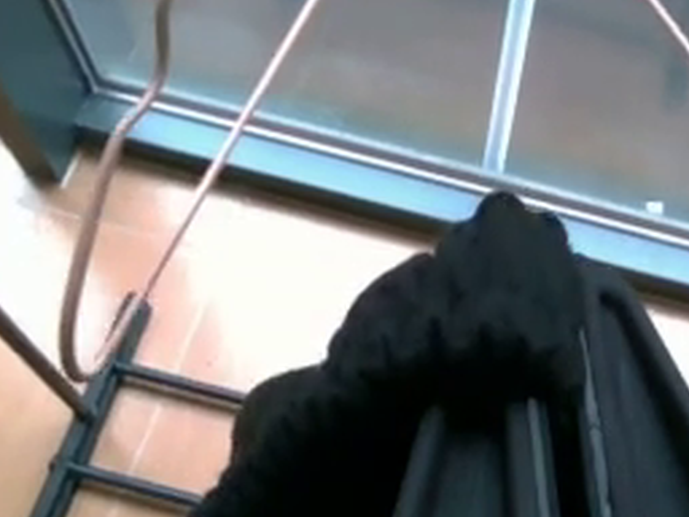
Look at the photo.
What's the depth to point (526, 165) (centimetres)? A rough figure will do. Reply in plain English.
139 cm from the camera.
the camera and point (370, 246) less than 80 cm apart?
no
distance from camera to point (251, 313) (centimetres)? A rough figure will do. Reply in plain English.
I'd estimate 140 cm.
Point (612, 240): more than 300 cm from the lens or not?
no
